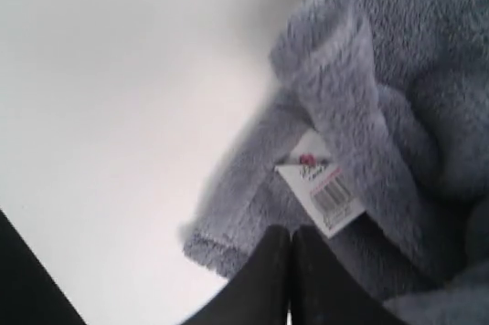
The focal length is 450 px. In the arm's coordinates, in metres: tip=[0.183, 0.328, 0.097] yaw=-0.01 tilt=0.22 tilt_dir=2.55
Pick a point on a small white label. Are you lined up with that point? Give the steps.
Small white label: pixel (323, 188)
Spot straight below the gripper: (320, 186)
Error right in the image ≈ 0.001 m
Error up in the image ≈ -0.001 m
Image right, in the arm's axes = (cos(yaw), sin(yaw)) = (cos(-0.01), sin(-0.01)) = (1.000, -0.010)
Image up, in the arm's axes = (-sin(yaw), cos(yaw)) = (0.010, 1.000)
Move = error right × image right + error up × image up = 0.001 × (1.000, -0.010) + (-0.001) × (0.010, 1.000) = (0.001, -0.001) m
New position = tip + move = (0.183, 0.328) + (0.001, -0.001) = (0.184, 0.327) m
Length of the move = √(0.001² + (-0.001)²) = 0.001 m
Lined up (within 0.02 m)? 0.001 < 0.02, so yes
